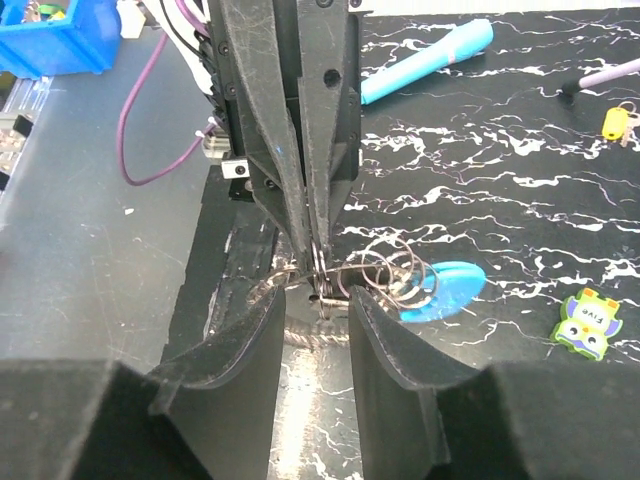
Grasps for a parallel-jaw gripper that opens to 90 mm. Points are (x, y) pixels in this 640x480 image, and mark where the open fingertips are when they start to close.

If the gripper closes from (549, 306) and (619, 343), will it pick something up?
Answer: Yes

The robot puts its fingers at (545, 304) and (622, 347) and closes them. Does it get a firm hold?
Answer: Yes

